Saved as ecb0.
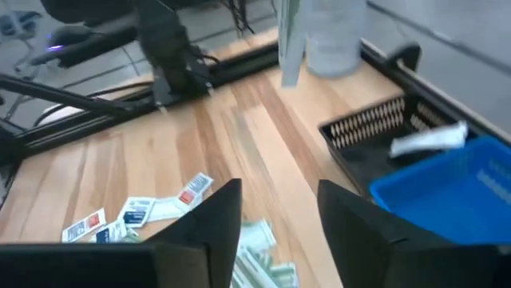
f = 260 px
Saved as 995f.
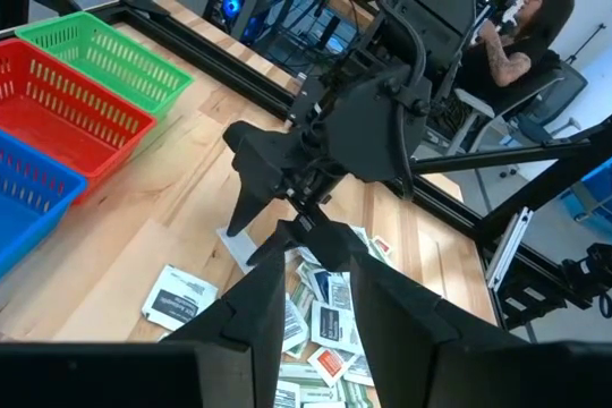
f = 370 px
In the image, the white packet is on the left.
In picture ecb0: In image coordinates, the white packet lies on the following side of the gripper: right.
